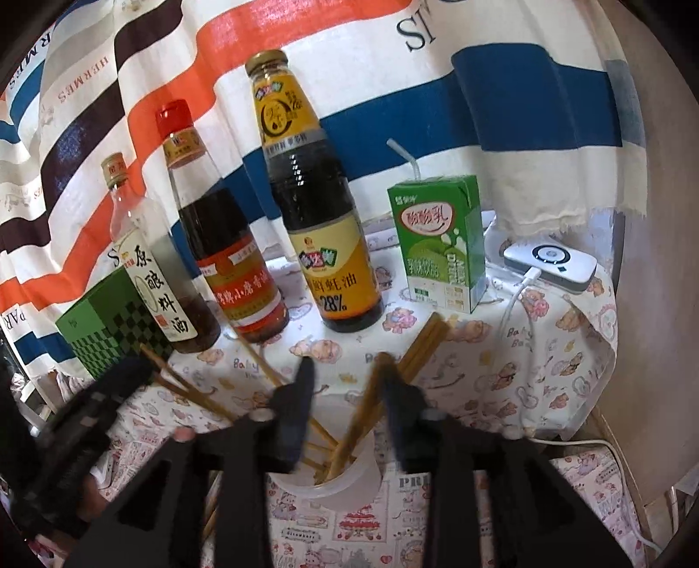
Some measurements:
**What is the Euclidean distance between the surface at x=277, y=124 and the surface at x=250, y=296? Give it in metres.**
roughly 0.153m

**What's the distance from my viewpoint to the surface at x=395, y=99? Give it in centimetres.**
roughly 17.5cm

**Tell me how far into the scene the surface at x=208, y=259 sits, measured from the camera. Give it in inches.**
roughly 8.5in

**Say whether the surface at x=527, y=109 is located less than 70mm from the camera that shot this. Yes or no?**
no

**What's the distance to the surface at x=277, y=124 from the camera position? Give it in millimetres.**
roughly 152mm

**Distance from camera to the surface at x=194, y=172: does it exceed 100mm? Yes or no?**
yes

